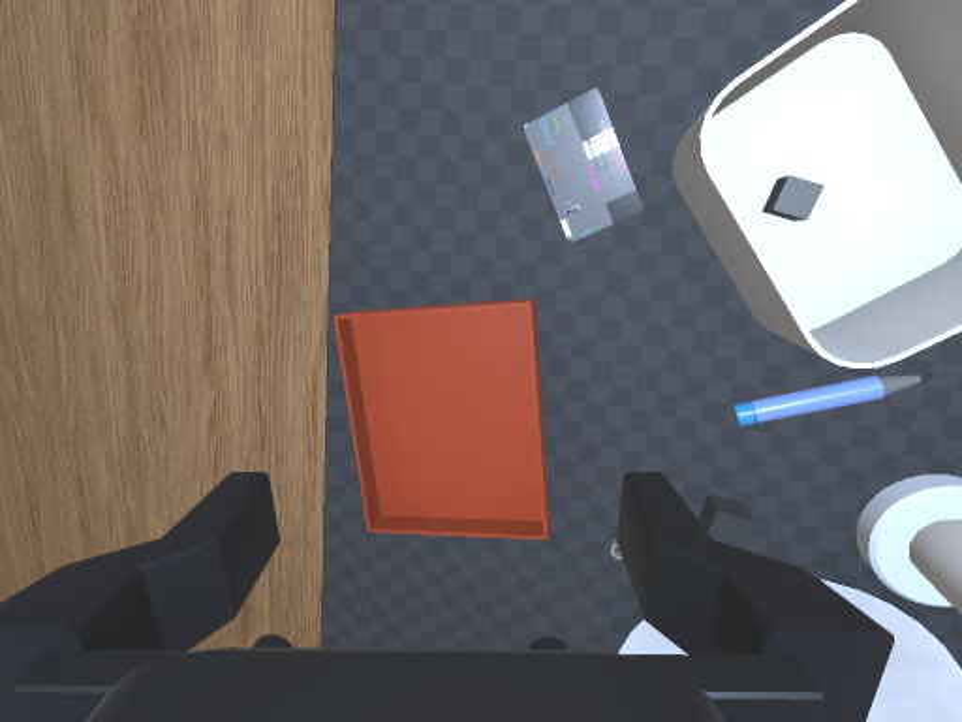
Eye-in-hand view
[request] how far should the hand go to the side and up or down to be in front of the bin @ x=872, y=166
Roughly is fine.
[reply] Adjust 24 cm right and 8 cm up.
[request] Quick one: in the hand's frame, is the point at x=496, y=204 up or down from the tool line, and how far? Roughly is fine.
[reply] Just 6 cm up.
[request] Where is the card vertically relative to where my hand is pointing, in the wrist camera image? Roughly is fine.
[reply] Go 8 cm up.
